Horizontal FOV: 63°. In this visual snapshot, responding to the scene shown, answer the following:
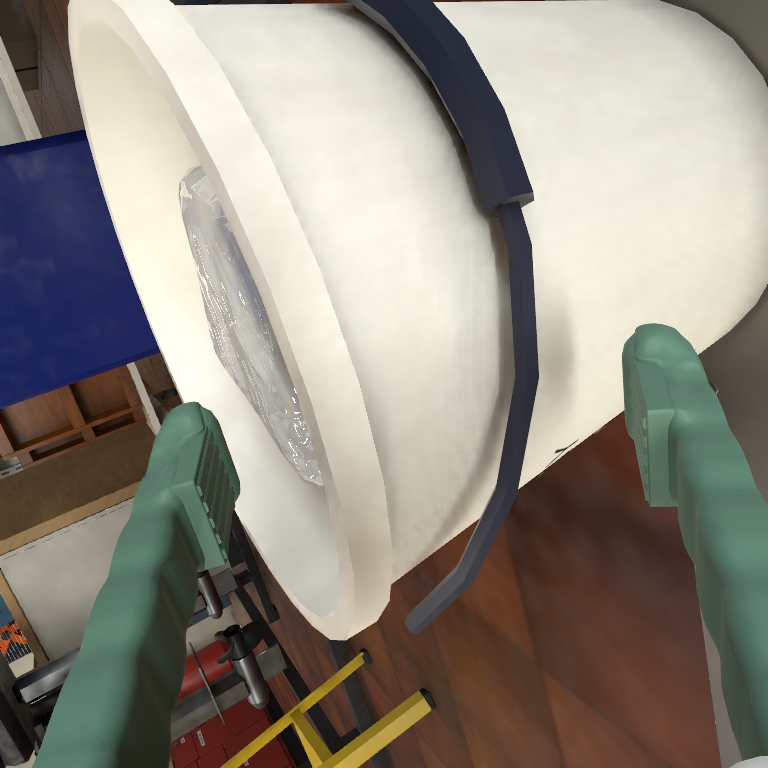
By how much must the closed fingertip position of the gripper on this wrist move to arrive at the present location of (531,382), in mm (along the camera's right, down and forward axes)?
(34, -10, 10)

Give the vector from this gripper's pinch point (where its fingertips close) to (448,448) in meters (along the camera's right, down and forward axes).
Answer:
(0.011, 0.012, 0.026)

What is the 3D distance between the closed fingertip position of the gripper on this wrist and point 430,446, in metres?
0.022

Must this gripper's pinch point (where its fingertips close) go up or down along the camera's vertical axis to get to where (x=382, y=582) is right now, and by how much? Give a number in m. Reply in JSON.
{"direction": "down", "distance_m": 0.055}

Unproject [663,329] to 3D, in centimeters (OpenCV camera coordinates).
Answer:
(6.9, -1.3, 15.4)

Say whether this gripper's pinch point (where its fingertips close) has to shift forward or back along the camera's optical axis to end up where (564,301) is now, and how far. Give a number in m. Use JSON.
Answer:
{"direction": "forward", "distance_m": 0.040}

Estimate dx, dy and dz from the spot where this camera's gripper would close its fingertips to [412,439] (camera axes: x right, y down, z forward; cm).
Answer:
(-0.1, 0.8, 1.3)

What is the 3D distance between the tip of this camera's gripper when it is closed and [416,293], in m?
0.036

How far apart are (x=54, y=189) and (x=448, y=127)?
2.274ft

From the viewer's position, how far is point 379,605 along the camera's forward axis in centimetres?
21.4

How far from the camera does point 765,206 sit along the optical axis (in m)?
0.285

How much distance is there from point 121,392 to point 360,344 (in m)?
2.288

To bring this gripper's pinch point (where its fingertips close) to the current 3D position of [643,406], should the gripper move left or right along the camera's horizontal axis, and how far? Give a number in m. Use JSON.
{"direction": "right", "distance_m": 0.047}

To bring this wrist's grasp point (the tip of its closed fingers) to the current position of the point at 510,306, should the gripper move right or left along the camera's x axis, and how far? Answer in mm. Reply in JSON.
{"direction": "right", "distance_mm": 31}

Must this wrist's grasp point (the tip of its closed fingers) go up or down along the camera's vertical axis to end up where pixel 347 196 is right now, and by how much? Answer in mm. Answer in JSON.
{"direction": "up", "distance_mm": 62}

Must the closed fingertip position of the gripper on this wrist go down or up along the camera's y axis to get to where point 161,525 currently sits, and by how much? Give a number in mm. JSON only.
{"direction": "down", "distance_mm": 21}

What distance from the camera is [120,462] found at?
108.06 inches

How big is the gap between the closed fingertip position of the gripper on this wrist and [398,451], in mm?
16

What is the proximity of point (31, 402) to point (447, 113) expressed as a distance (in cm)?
228.5

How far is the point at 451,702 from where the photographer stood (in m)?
1.060
